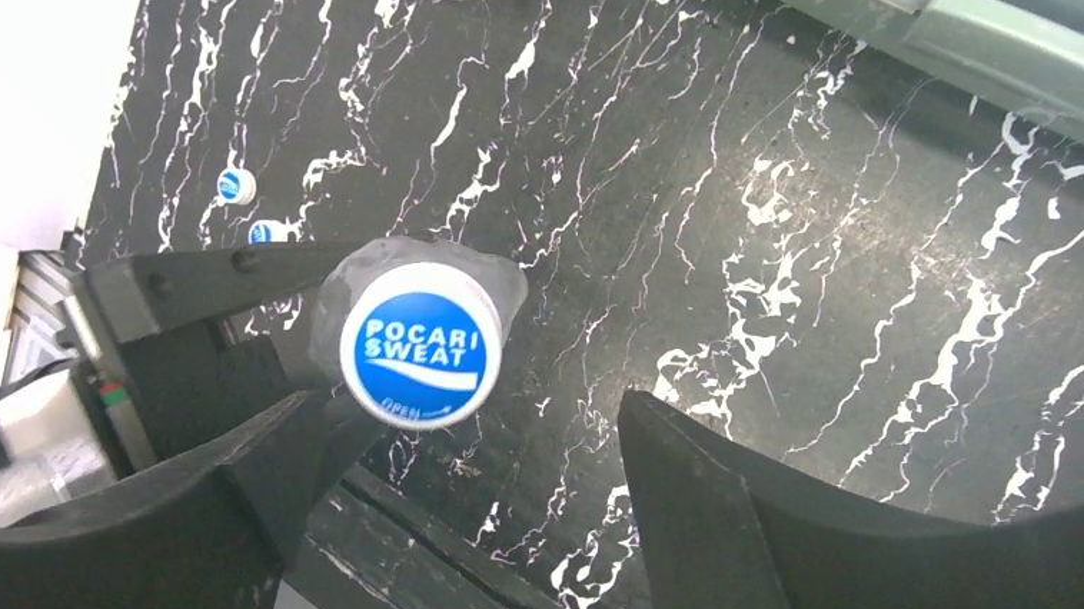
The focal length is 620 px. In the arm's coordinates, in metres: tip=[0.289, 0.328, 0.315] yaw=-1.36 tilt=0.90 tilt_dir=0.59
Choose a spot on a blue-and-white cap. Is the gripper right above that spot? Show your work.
Blue-and-white cap: at (421, 345)
Where the gripper would land: (470, 402)
Gap right in the image ~ 0.007 m (measured parallel to the ground, though from here the point appears left of the landing spot)
Gap up in the image ~ 0.017 m
Image right, in the arm's axes = (cos(yaw), sin(yaw)) = (cos(-1.36), sin(-1.36)) = (0.209, -0.978)
Image up, in the arm's axes = (-sin(yaw), cos(yaw)) = (0.978, 0.209)
Move = gap right * image right + gap up * image up = 0.007 * (0.209, -0.978) + 0.017 * (0.978, 0.209) = (0.018, -0.003) m
New position = tip + move = (0.289, 0.328) + (0.018, -0.003) = (0.307, 0.325) m
Distance to move = sqrt(0.018**2 + (-0.003)**2) = 0.018 m
Lined up (within 0.02 m)? 0.018 < 0.02, so yes
